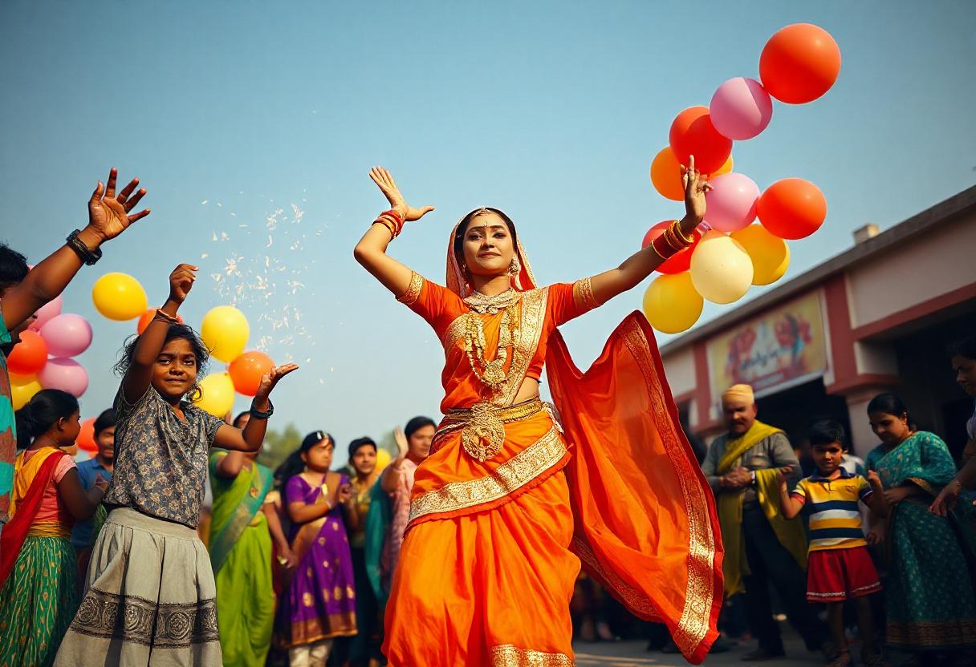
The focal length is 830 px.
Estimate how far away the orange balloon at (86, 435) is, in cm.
772.3
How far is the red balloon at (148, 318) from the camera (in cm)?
697.5
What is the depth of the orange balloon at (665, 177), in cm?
529.3
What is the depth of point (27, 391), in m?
6.727
